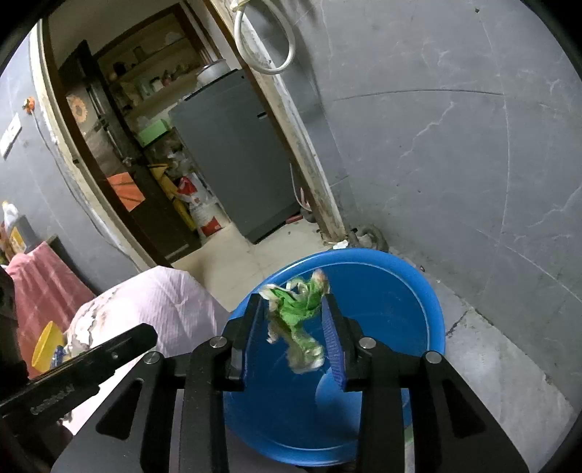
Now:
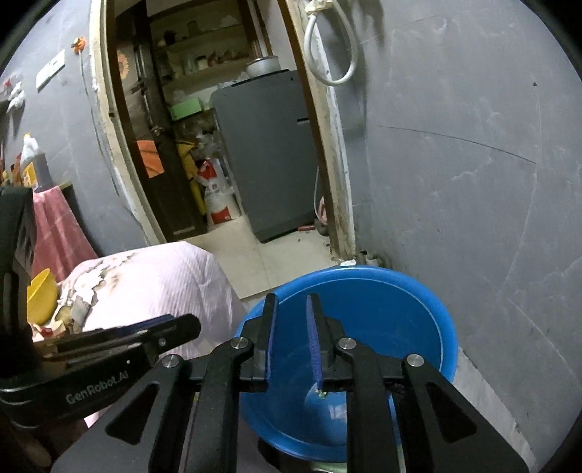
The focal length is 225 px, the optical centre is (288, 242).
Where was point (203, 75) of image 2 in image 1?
[161, 96]
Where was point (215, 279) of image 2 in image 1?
[193, 296]
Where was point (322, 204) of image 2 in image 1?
[303, 192]
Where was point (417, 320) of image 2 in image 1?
[400, 296]
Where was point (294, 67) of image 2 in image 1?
[239, 66]
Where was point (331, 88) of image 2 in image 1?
[277, 76]
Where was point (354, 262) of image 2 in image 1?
[346, 242]
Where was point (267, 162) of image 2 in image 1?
[239, 164]
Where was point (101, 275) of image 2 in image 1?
[93, 316]
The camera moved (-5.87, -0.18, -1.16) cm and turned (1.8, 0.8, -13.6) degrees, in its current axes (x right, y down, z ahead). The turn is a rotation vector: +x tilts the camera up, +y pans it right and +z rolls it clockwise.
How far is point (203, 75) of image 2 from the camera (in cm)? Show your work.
Match in image 1: (161, 96)
Lens distortion: too large to triangulate
Depth: about 138.2 cm
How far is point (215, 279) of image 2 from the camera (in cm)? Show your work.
Match in image 1: (193, 296)
Lens distortion: too large to triangulate
Depth: about 33.5 cm
